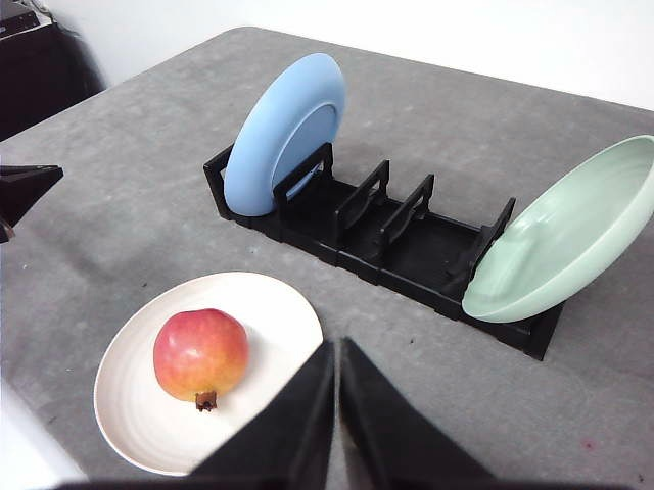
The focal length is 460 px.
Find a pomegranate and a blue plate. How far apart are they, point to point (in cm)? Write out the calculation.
Pomegranate: pixel (200, 346), depth ~ 37.6 cm
Blue plate: pixel (296, 116), depth ~ 44.6 cm
Offset in the image plane ~ 21.8 cm
Depth offset = 44.6 - 37.6 = 7.0 cm
Total distance = sqrt(offset in the image plane**2 + depth offset**2) = sqrt(21.8**2 + 7.0**2) = 22.9 cm
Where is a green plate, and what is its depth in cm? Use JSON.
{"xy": [582, 224], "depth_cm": 41.1}
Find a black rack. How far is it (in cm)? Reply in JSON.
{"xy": [416, 252], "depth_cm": 50.6}
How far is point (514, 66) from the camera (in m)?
0.76
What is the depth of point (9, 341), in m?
0.47
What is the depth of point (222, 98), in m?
0.82
